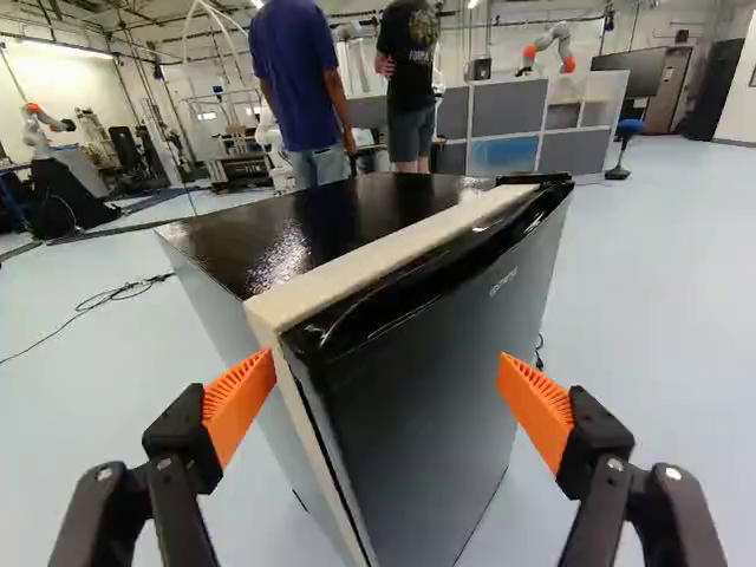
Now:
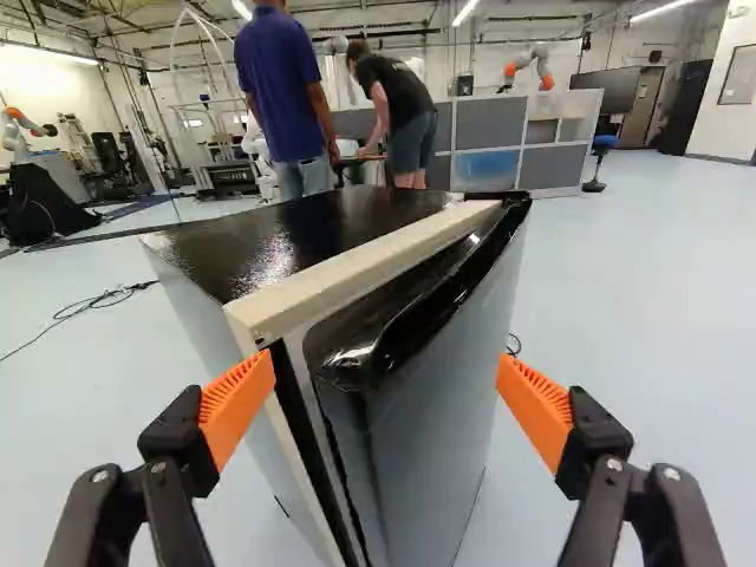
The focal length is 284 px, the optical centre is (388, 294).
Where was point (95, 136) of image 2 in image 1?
[112, 130]
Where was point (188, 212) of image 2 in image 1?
[203, 204]
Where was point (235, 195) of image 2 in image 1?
[249, 187]
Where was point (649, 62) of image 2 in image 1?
[675, 42]
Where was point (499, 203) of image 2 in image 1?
[535, 188]
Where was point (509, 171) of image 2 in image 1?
[528, 158]
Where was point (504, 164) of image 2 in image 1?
[523, 151]
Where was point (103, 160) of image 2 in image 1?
[120, 154]
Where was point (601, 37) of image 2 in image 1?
[625, 16]
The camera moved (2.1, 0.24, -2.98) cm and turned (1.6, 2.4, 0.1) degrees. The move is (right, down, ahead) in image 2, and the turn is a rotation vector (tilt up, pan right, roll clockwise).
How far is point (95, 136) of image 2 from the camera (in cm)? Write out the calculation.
Match in image 1: (112, 130)
Lens distortion: too large to triangulate
Estimated depth ~ 523.7 cm
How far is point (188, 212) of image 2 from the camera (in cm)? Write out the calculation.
Match in image 1: (203, 204)
Lens distortion: small
Corrected for the turn = (203, 204) rotated by (-1.6, -2.4, -0.1) degrees = (187, 211)
Parallax in x = 187 - 188 = -1 px, too small to triangulate
Estimated depth ~ 459.2 cm
